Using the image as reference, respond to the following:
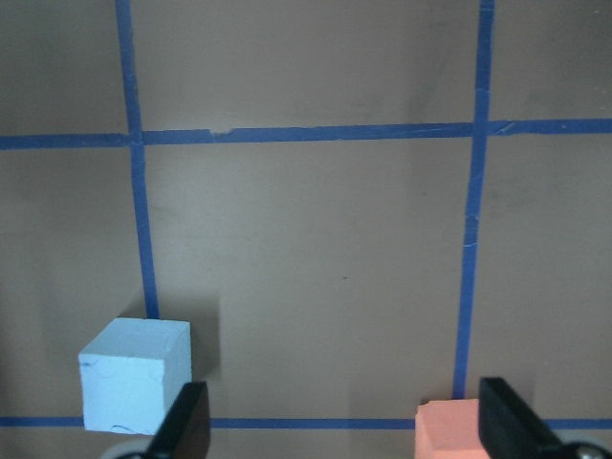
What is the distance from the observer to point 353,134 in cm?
31.4

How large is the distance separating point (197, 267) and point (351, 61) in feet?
0.62

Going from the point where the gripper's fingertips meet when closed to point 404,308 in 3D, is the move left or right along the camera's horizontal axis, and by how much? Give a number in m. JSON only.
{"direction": "right", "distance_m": 0.063}

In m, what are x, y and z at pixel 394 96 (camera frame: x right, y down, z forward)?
(0.059, -0.092, 0.306)

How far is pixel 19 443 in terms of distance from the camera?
0.40 meters

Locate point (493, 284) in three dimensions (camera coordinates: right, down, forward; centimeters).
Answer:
(14.1, 4.2, 33.6)

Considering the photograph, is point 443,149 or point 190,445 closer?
point 190,445

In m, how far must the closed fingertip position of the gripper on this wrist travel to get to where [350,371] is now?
0.21

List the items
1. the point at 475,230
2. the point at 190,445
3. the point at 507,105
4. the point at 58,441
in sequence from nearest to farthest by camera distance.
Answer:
1. the point at 190,445
2. the point at 507,105
3. the point at 475,230
4. the point at 58,441

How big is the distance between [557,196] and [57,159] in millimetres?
366

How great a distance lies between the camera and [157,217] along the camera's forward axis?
337mm

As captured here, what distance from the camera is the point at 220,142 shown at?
1.051 ft

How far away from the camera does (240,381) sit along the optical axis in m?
0.37

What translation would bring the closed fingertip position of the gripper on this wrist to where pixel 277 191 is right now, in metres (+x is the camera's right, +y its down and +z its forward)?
(-0.034, -0.085, 0.167)

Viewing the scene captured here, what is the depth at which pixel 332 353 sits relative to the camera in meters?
0.36

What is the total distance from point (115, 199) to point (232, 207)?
0.293 ft

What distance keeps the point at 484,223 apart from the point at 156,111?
250 mm

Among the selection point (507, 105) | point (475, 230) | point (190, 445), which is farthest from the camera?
point (475, 230)

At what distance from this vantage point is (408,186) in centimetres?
32.1

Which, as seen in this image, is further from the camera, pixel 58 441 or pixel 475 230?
pixel 58 441

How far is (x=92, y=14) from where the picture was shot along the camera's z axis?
303mm

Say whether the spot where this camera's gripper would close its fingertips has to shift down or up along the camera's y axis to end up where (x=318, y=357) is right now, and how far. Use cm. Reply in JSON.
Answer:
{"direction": "down", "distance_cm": 4.5}

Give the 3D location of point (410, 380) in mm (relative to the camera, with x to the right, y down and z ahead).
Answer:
(83, 122, 360)

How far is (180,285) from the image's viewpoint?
0.35 metres

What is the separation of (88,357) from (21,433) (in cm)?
17.3

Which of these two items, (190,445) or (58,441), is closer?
(190,445)

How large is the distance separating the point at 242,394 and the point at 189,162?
0.639ft
